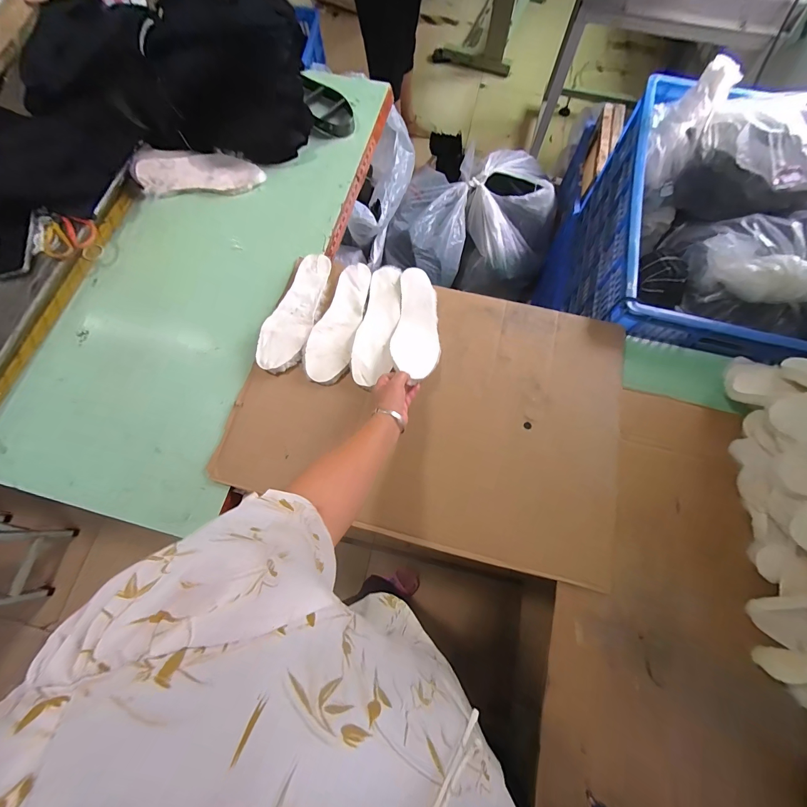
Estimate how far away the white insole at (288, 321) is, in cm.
71.3
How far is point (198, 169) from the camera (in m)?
0.818
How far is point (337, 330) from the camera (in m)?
0.697
